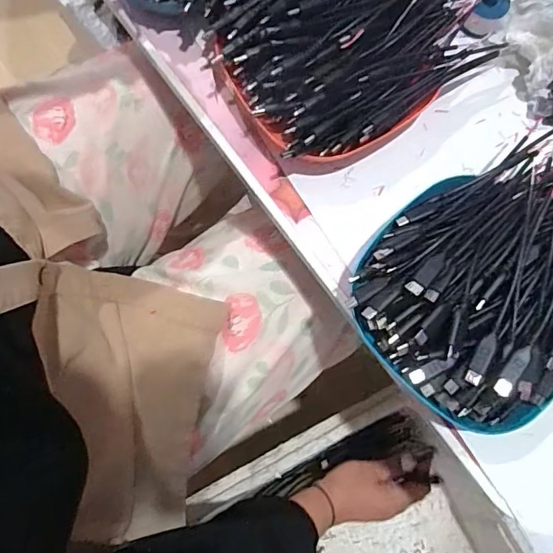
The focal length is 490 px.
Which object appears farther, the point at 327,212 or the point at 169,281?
the point at 169,281

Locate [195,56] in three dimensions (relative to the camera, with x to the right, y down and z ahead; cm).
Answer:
(-5.9, -16.3, 35.6)

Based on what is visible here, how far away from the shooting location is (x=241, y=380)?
398 mm

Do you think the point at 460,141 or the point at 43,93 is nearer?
the point at 460,141

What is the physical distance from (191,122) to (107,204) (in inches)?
4.19

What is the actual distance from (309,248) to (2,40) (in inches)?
36.93

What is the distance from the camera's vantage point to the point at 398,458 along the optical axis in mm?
562

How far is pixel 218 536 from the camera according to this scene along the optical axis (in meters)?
0.43

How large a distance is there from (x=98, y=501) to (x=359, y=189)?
0.980ft

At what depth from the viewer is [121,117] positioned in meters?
0.42

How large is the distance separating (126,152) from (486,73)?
299 millimetres

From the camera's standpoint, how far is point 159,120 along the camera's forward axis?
416 mm

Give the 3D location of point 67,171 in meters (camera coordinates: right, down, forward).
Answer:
(-0.177, -0.091, 0.422)

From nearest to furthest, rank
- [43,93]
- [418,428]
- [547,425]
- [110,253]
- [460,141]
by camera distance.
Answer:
[547,425] < [460,141] < [43,93] < [110,253] < [418,428]

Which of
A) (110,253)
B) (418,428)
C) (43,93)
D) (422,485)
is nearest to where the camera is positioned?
(43,93)

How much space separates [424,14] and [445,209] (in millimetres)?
132

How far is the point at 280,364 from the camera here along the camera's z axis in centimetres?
40.2

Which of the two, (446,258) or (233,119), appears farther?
(233,119)

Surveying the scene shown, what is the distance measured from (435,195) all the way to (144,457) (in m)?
0.29

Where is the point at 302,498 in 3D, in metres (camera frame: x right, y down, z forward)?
(0.028, 0.224, 0.516)

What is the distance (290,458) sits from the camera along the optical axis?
1.807 ft

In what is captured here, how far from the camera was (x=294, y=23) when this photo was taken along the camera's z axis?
0.28m

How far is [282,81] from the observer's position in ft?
0.99
